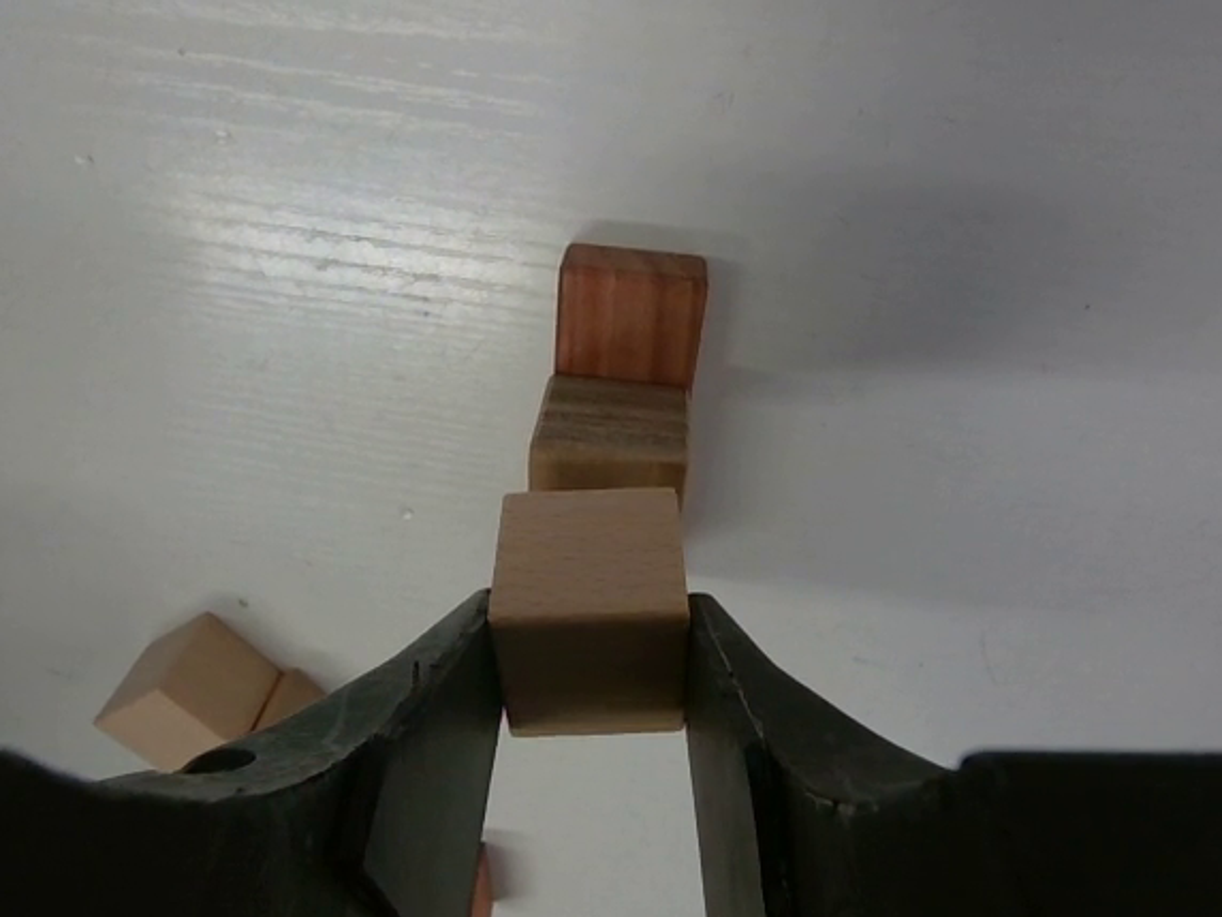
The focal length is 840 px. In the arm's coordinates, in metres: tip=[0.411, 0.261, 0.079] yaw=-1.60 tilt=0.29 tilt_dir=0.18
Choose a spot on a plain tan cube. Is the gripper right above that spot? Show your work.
Plain tan cube: at (590, 578)
Going straight down, the gripper lands at: (594, 612)
Gap right in the image ≈ 0.001 m
Gap up in the image ≈ 0.014 m
Image right, in the arm's axes = (cos(yaw), sin(yaw)) = (cos(-1.60), sin(-1.60)) = (-0.029, -1.000)
Image up, in the arm's axes = (-sin(yaw), cos(yaw)) = (1.000, -0.029)
Move = gap right * image right + gap up * image up = 0.001 * (-0.029, -1.000) + 0.014 * (1.000, -0.029) = (0.014, -0.001) m
New position = tip + move = (0.411, 0.261) + (0.014, -0.001) = (0.425, 0.260) m
Length of the move = sqrt(0.014^2 + (-0.001)^2) = 0.014 m
Lined up (within 0.02 m)? 0.014 < 0.02, so yes
